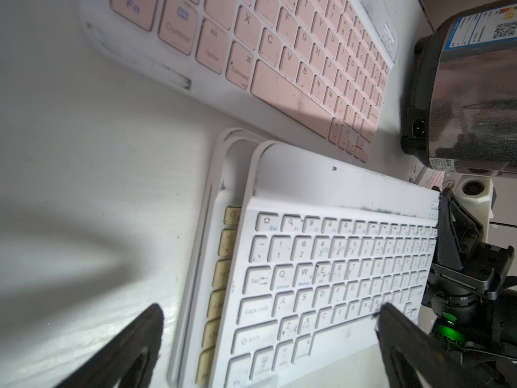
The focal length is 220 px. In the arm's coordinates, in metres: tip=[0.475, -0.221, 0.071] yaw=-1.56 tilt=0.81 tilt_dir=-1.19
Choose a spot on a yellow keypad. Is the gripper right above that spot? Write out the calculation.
Yellow keypad: at (226, 268)
Spot straight below the gripper: (232, 284)
Gap right in the picture ~ 0.002 m
Gap up in the picture ~ 0.005 m
Picture right, in the arm's axes = (cos(yaw), sin(yaw)) = (cos(-1.56), sin(-1.56)) = (0.011, -1.000)
Picture up, in the arm's axes = (-sin(yaw), cos(yaw)) = (1.000, 0.011)
Move = gap right * picture right + gap up * picture up = 0.002 * (0.011, -1.000) + 0.005 * (1.000, 0.011) = (0.005, -0.002) m
Goal = tip + move = (0.475, -0.221) + (0.005, -0.002) = (0.480, -0.223) m
Length of the move = sqrt(0.005**2 + (-0.002)**2) = 0.005 m
Lined up (within 0.02 m)? 0.005 < 0.02, so yes
